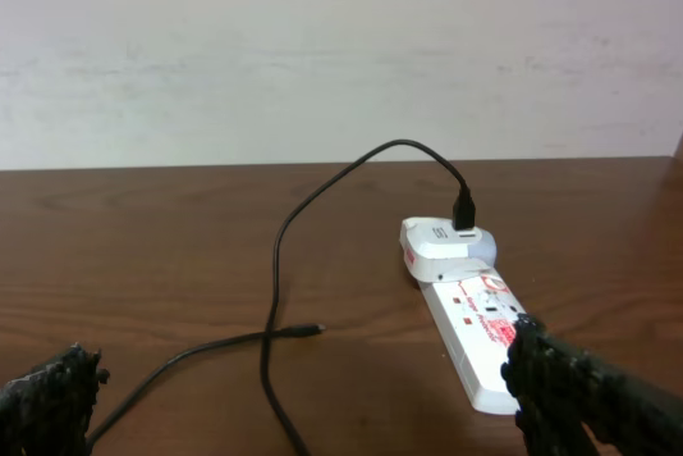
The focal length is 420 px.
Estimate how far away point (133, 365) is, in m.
0.300
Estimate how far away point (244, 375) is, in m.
0.290
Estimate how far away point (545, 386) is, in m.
0.078
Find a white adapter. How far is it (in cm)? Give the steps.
Location: (450, 255)
Endpoints: (438, 326), (510, 292)
Size in pixels = √((510 − 438)² + (326 − 292)²) = 80 px
Physical size ≈ 6.3 cm
Depth = focal length × physical size / size in pixels = 420 × 6.3 / 80 = 33.1 cm
